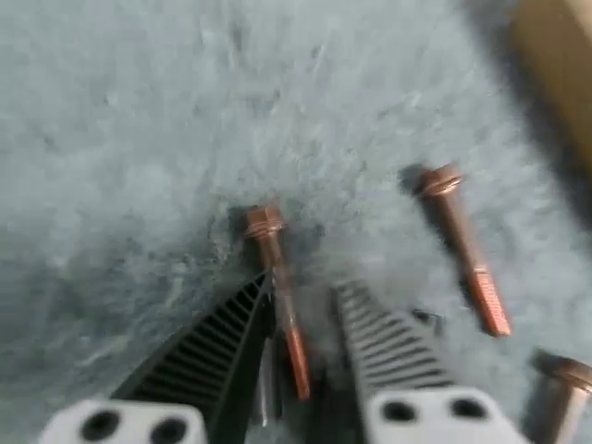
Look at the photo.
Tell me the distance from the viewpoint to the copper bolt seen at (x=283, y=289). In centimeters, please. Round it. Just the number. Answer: 16
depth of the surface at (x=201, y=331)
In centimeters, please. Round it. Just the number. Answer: 11
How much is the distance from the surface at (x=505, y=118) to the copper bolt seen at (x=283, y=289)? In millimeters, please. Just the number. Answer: 131
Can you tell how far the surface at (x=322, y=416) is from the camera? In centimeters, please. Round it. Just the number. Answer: 15
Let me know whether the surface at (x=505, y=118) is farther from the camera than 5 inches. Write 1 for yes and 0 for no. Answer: 1
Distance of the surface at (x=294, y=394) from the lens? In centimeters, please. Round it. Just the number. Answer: 16
